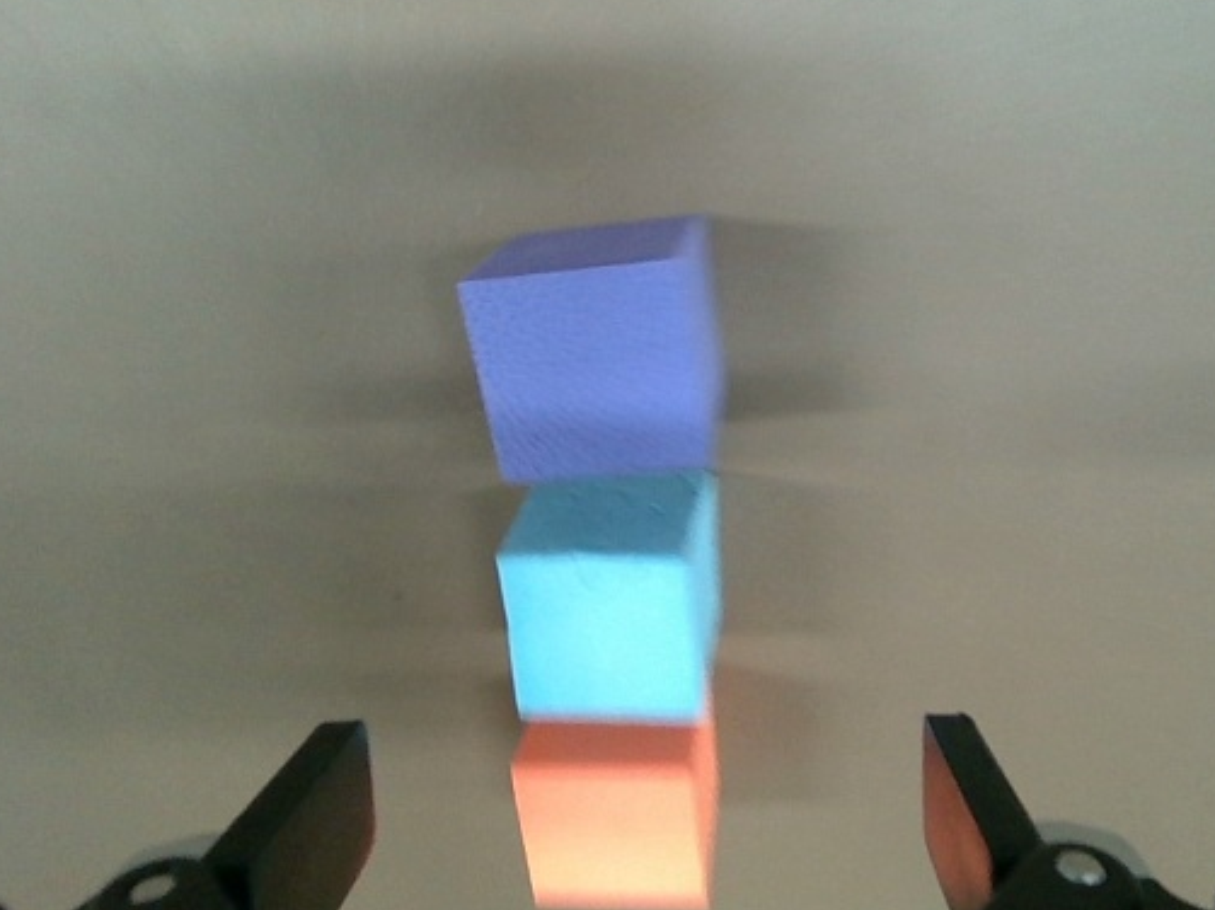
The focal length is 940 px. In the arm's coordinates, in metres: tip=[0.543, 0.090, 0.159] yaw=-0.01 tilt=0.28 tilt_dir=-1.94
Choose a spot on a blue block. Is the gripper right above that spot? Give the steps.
Blue block: at (594, 335)
Going straight down, the gripper lands at: (704, 470)
Offset right in the picture ≈ -0.029 m
Offset up in the picture ≈ 0.040 m
Picture right, in the arm's axes = (cos(yaw), sin(yaw)) = (cos(-0.01), sin(-0.01)) = (1.000, -0.010)
Picture up, in the arm's axes = (-sin(yaw), cos(yaw)) = (0.010, 1.000)
Move = offset right · picture right + offset up · picture up = -0.029 · (1.000, -0.010) + 0.040 · (0.010, 1.000) = (-0.029, 0.040) m
Target = tip + move = (0.543, 0.090) + (-0.029, 0.040) = (0.514, 0.130) m
Distance to move = √((-0.029)² + 0.040²) = 0.049 m
Lined up (within 0.02 m)? 0.049 ≥ 0.02, so no
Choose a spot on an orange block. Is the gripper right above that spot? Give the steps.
Orange block: at (615, 799)
Going straight down, the gripper lands at: (704, 470)
Offset right in the picture ≈ -0.032 m
Offset up in the picture ≈ -0.126 m
Picture right, in the arm's axes = (cos(yaw), sin(yaw)) = (cos(-0.01), sin(-0.01)) = (1.000, -0.010)
Picture up, in the arm's axes = (-sin(yaw), cos(yaw)) = (0.010, 1.000)
Move = offset right · picture right + offset up · picture up = -0.032 · (1.000, -0.010) + (-0.126) · (0.010, 1.000) = (-0.033, -0.126) m
Target = tip + move = (0.543, 0.090) + (-0.033, -0.126) = (0.510, -0.036) m
Distance to move = √((-0.033)² + (-0.126)²) = 0.130 m
Lined up (within 0.02 m)? 0.130 ≥ 0.02, so no
